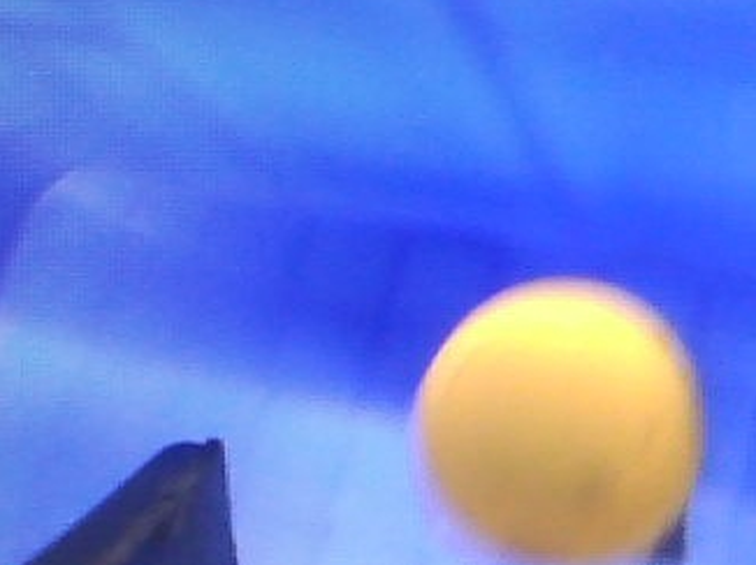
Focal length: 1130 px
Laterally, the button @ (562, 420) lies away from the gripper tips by 0.4 cm to the right.
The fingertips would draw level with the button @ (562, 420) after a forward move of 2.1 cm.
